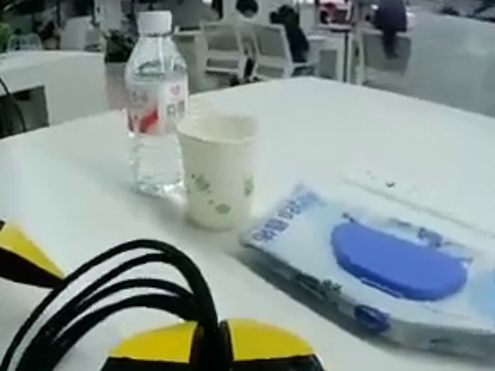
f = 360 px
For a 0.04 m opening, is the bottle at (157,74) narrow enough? No.
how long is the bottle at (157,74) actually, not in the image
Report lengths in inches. 6.8 in.
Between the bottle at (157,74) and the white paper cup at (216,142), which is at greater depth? The bottle.
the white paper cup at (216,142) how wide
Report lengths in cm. 5.3 cm.
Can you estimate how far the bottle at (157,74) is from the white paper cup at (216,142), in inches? 3.9 in.
